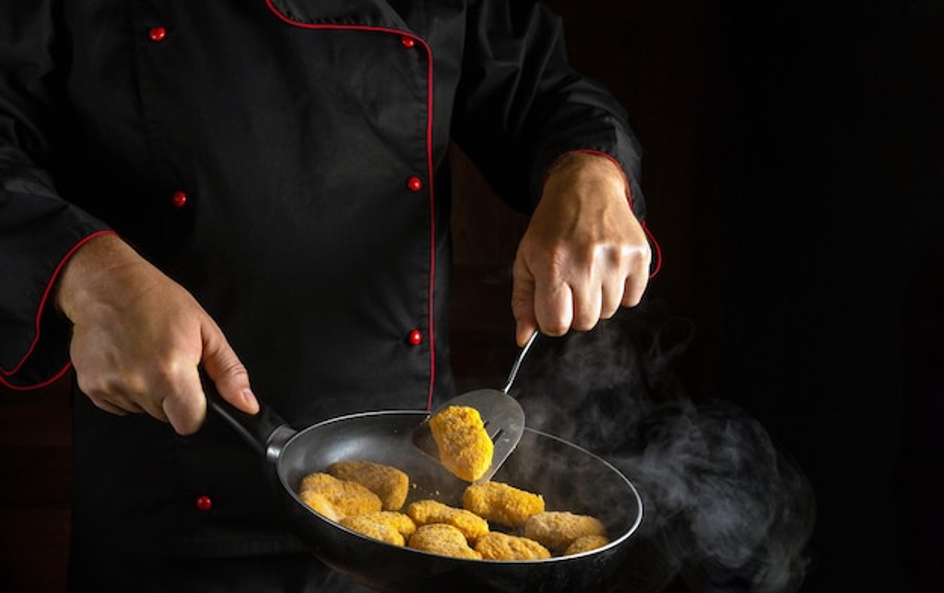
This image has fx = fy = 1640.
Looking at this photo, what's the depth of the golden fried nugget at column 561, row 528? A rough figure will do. I'd say 117 cm.
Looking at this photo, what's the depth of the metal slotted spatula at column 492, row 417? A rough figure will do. I'd say 124 cm.
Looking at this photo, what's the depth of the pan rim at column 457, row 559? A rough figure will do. I'd say 103 cm.
